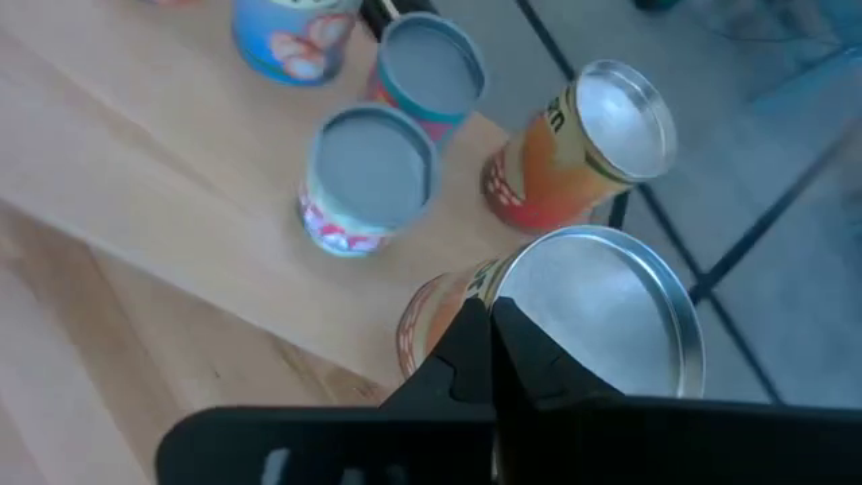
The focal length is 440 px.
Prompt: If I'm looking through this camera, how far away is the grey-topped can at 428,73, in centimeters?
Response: Approximately 25.7 cm.

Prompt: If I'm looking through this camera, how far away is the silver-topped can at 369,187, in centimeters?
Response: Approximately 20.2 cm.

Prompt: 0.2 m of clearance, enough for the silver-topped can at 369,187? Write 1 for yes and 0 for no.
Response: 1

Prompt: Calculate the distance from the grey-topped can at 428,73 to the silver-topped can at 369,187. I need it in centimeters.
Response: About 9.7 cm apart.

